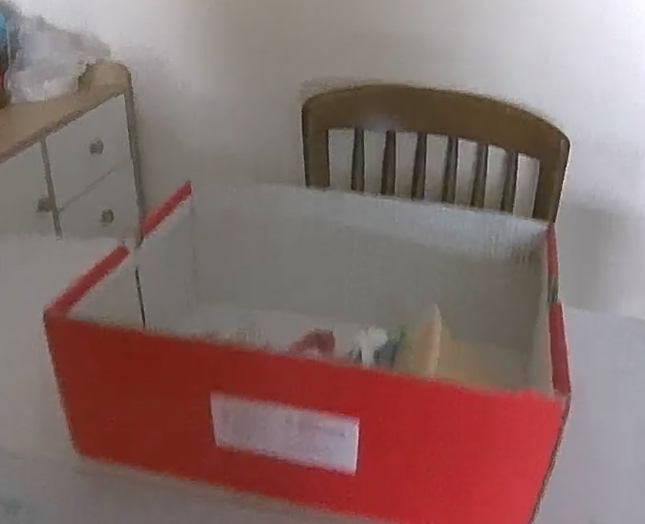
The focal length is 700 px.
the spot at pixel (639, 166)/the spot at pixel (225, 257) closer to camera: The spot at pixel (225, 257).
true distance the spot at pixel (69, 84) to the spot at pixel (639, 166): 101 centimeters.
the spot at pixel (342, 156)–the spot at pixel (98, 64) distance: 48 centimeters.
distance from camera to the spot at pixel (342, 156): 126 centimeters.
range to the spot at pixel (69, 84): 121 centimeters.
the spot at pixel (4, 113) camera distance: 113 centimeters.
